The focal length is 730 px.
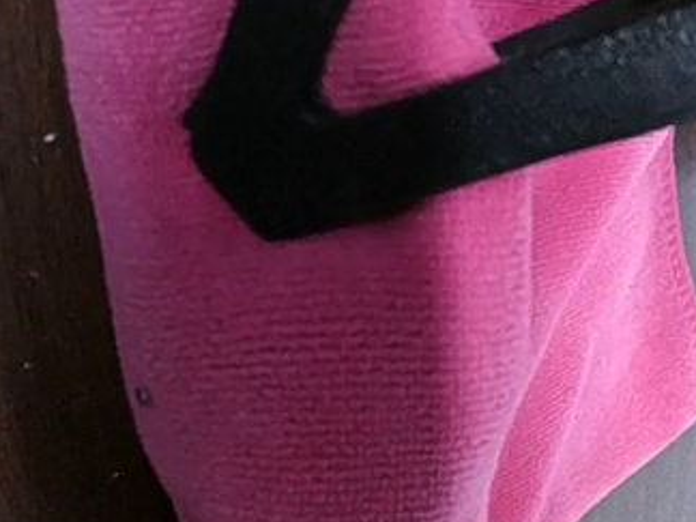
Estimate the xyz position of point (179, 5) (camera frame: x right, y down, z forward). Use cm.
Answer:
(-1.7, -2.6, 7.1)

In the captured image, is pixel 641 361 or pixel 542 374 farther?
pixel 641 361

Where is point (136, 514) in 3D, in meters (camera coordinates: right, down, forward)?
(-0.033, 0.042, 0.111)

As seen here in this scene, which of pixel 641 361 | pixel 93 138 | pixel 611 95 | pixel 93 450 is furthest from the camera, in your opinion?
pixel 641 361

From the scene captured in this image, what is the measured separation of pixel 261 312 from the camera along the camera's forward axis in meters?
0.076

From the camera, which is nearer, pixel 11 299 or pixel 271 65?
pixel 271 65

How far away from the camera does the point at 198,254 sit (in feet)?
0.254

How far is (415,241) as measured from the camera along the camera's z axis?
0.240ft

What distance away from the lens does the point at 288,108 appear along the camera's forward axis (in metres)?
0.070

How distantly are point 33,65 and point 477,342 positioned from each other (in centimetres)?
6.7

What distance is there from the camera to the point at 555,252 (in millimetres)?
133

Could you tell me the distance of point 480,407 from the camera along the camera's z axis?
75 millimetres

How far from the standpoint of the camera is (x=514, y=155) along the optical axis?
6.5cm

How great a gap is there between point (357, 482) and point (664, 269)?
0.134 m

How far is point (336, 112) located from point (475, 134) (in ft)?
0.047

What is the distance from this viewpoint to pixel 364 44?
68 millimetres

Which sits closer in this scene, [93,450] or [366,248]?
[366,248]

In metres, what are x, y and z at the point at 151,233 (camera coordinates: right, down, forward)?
(-0.022, -0.003, 0.078)

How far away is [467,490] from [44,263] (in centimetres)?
6.3

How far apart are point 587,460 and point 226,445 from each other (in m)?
0.121

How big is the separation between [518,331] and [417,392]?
0.045ft

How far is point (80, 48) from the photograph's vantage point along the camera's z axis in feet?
0.246

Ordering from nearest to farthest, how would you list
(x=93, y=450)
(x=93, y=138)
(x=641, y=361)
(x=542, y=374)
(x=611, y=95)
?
(x=611, y=95), (x=93, y=138), (x=93, y=450), (x=542, y=374), (x=641, y=361)
